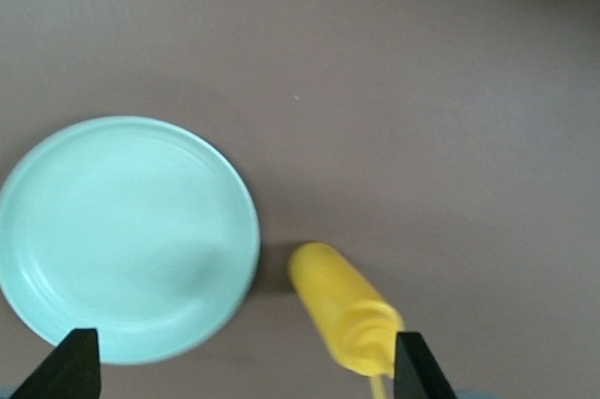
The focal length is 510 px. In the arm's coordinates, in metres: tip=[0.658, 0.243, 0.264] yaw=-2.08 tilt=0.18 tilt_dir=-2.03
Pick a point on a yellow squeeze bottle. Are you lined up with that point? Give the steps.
Yellow squeeze bottle: pixel (355, 322)
Spot straight below the gripper: (212, 199)
Offset right in the image ≈ 0.078 m
Offset up in the image ≈ -0.056 m
Image right, in the arm's axes = (cos(yaw), sin(yaw)) = (cos(-2.08), sin(-2.08)) = (-0.487, -0.873)
Image up, in the arm's axes = (-sin(yaw), cos(yaw)) = (0.873, -0.487)
Move = offset right * image right + offset up * image up = 0.078 * (-0.487, -0.873) + (-0.056) * (0.873, -0.487) = (-0.087, -0.041) m
New position = tip + move = (0.658, 0.243) + (-0.087, -0.041) = (0.571, 0.202) m
Distance to move = sqrt((-0.087)^2 + (-0.041)^2) = 0.096 m
Lined up (within 0.02 m)? 0.096 >= 0.02, so no
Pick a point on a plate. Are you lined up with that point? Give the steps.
Plate: pixel (124, 225)
Spot straight below the gripper: (212, 199)
Offset right in the image ≈ -0.072 m
Offset up in the image ≈ -0.019 m
Image right, in the arm's axes = (cos(yaw), sin(yaw)) = (cos(-2.08), sin(-2.08)) = (-0.487, -0.873)
Image up, in the arm's axes = (-sin(yaw), cos(yaw)) = (0.873, -0.487)
Move = offset right * image right + offset up * image up = -0.072 * (-0.487, -0.873) + (-0.019) * (0.873, -0.487) = (0.018, 0.072) m
New position = tip + move = (0.658, 0.243) + (0.018, 0.072) = (0.676, 0.315) m
Distance to move = sqrt(0.018^2 + 0.072^2) = 0.074 m
Lined up (within 0.02 m)? 0.074 >= 0.02, so no
